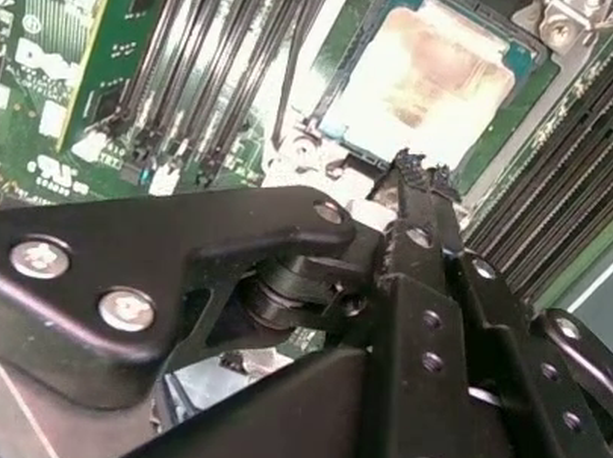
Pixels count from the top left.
Operator: Guess how far the cpu near <424, 77> is from the lens.
A. 10.9cm
B. 17.2cm
Robot: B
Operator: Guess how far the surface at <192, 186> is from the lens.
A. 19.6cm
B. 13.9cm
Robot: A
Operator: Guess how far the surface at <167, 106> is from the lens.
A. 4.3cm
B. 2.0cm
C. 9.1cm
D. 19.1cm
Robot: D
Operator: Guess how far the surface at <336, 71> is from the lens.
A. 33.0cm
B. 18.0cm
Robot: B
Operator: Guess how far the surface at <401, 402> is from the lens.
A. 10.1cm
B. 7.1cm
Robot: B
Operator: Guess how far the surface at <80, 399> is from the lens.
A. 7.0cm
B. 13.6cm
C. 51.1cm
D. 26.3cm
Robot: A
Operator: So how far away from us is the surface at <90, 414> in this picture?
A. 2.5cm
B. 7.0cm
C. 4.2cm
Robot: B
